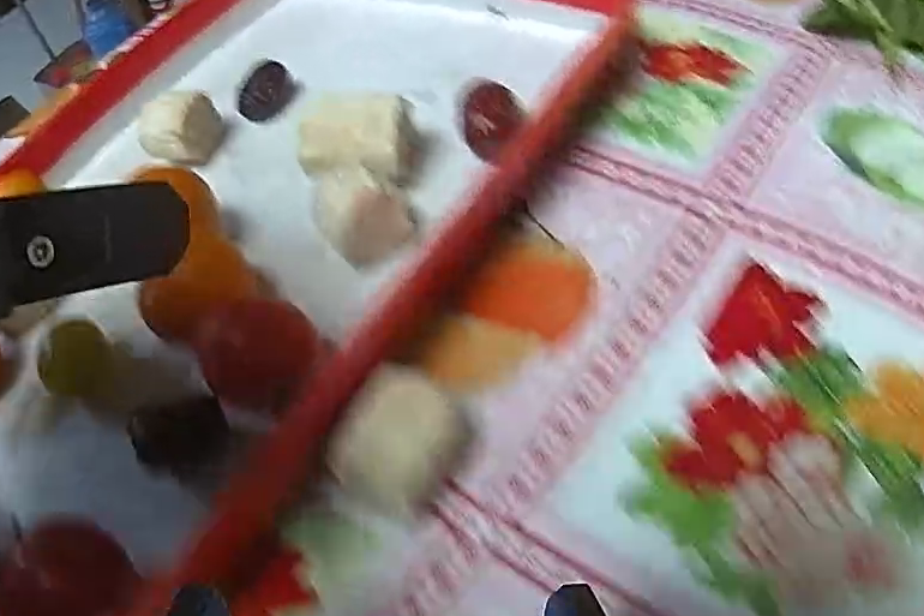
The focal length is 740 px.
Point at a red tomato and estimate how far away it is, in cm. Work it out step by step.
Position in the image: (259, 348)
Endpoints: (228, 401), (278, 300)
Apparent size = sqrt((278 - 228)^2 + (401 - 300)^2) = 113 px
True size: about 2.9 cm
Distance = focal length * true size / apparent size = 740 * 2.9 / 113 = 19.0 cm
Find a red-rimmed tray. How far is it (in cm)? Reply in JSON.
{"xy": [413, 23], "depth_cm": 29.8}
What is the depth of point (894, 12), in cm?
22.8
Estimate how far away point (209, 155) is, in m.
0.27
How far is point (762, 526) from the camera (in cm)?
15.2
